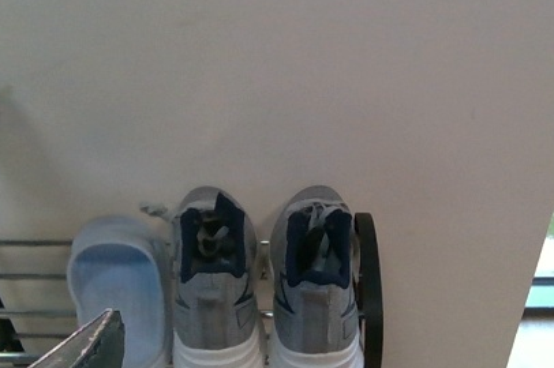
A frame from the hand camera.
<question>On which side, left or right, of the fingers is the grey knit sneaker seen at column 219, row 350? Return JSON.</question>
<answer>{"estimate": "left"}</answer>
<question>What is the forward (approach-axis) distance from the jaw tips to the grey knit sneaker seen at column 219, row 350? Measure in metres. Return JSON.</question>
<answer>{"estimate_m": 0.299}</answer>
